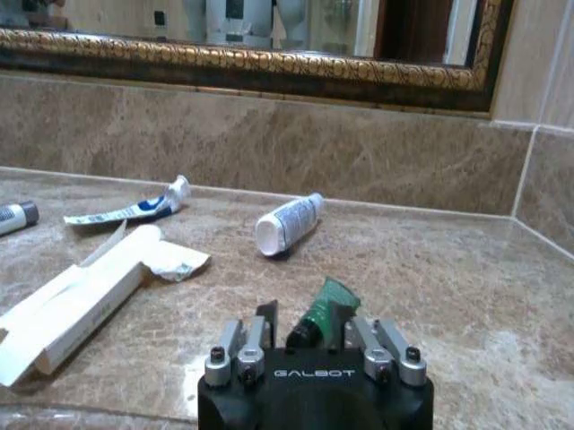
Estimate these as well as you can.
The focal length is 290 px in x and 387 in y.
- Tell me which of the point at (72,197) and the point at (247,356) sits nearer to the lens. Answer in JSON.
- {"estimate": "point at (247,356)"}
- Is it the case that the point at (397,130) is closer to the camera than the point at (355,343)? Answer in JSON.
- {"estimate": false}
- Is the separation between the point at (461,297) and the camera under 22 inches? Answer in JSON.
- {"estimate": true}
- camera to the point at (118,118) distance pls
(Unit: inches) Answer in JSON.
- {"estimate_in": 19.5}
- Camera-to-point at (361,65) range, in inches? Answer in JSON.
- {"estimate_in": 17.7}
